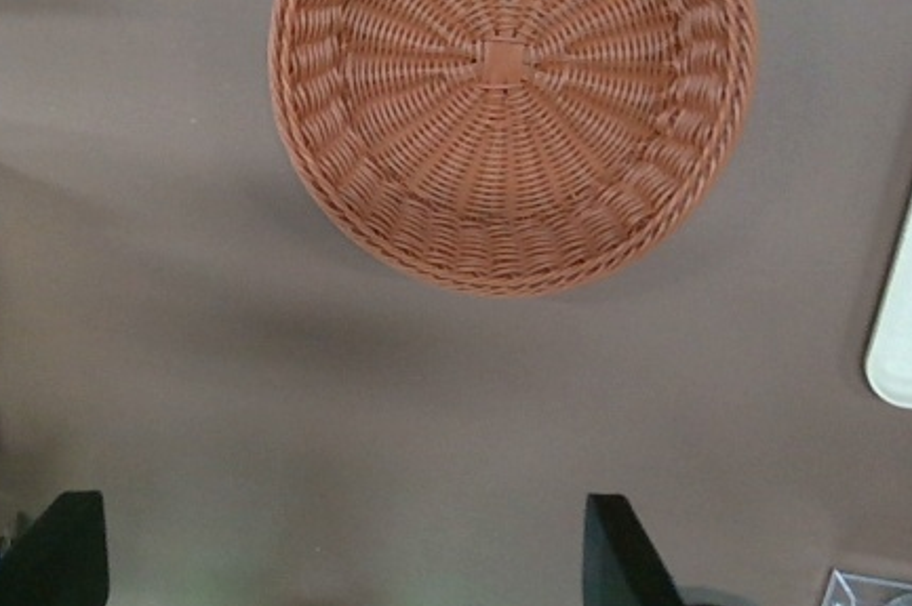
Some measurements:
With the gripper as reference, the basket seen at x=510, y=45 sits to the right.
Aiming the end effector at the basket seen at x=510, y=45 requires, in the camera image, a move up.
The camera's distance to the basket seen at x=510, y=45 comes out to 527mm.
